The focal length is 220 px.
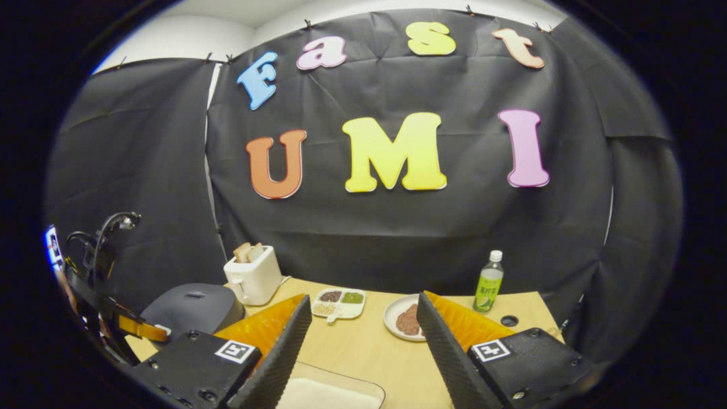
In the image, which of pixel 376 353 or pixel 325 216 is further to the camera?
pixel 325 216

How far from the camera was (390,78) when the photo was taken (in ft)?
2.288

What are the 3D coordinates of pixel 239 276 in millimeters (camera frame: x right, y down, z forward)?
(-369, 238, 527)

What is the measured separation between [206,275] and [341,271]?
75.0cm

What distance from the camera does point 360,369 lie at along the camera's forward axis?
0.331 metres

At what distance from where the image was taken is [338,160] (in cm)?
78.3

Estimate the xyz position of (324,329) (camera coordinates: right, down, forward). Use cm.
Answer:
(-10.5, 38.3, 48.4)

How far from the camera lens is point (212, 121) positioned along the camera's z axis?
769 mm

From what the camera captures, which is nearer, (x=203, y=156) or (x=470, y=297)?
(x=470, y=297)

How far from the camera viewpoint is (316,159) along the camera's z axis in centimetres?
79.3

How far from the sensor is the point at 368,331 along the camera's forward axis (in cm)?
47.0

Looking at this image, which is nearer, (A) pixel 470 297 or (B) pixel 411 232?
(A) pixel 470 297

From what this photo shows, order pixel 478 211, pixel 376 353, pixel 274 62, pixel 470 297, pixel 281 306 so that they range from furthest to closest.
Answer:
1. pixel 274 62
2. pixel 478 211
3. pixel 470 297
4. pixel 376 353
5. pixel 281 306

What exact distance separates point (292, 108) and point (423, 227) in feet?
2.430

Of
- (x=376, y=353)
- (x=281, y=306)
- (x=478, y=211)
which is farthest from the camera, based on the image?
(x=478, y=211)

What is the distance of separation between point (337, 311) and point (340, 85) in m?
0.916

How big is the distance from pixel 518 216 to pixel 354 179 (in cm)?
62.0

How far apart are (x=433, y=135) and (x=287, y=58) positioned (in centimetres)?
77.5

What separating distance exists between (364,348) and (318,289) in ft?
1.110

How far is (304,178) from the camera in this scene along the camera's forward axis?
0.813m

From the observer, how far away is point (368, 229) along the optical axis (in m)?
0.775

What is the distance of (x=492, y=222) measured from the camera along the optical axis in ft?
2.118

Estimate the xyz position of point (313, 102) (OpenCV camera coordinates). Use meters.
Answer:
(-0.201, -0.469, 0.765)
